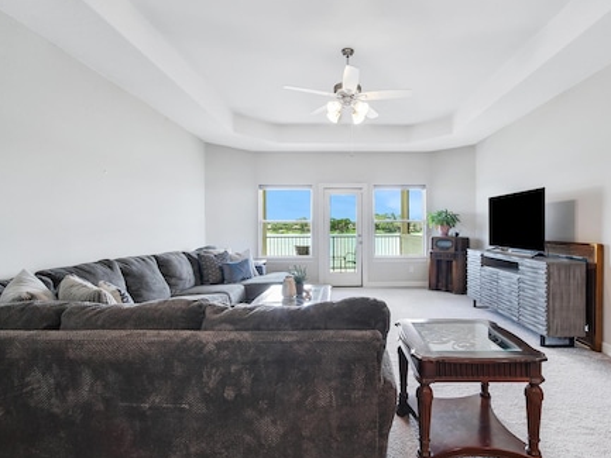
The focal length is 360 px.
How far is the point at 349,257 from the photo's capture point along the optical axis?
21.9ft

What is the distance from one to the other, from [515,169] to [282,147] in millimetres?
3617

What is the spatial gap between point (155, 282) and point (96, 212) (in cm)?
82

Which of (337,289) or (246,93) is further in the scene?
(337,289)

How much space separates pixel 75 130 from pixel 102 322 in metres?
2.41

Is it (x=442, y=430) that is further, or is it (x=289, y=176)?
(x=289, y=176)

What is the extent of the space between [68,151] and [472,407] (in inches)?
138

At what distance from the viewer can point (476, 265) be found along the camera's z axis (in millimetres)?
4805

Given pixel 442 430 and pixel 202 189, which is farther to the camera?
pixel 202 189

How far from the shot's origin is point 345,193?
21.7 ft

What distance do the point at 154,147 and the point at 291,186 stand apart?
258 centimetres

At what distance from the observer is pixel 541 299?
10.5 feet

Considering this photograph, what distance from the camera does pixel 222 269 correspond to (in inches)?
183

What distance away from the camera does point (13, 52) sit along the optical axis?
106 inches

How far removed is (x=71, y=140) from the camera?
3.24 m

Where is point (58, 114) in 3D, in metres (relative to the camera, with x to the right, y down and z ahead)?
(-1.90, -0.89, 3.10)

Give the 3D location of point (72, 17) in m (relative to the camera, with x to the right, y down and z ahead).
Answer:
(-1.51, -1.40, 2.62)

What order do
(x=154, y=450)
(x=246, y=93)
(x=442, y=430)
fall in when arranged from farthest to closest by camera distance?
(x=246, y=93) → (x=442, y=430) → (x=154, y=450)

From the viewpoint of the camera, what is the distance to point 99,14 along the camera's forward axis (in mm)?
2583

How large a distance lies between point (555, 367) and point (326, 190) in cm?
457

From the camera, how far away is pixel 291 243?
6727 millimetres

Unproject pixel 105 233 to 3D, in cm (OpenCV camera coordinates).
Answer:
(-185, 5, 366)

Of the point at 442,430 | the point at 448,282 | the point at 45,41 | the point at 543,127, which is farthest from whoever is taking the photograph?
the point at 448,282
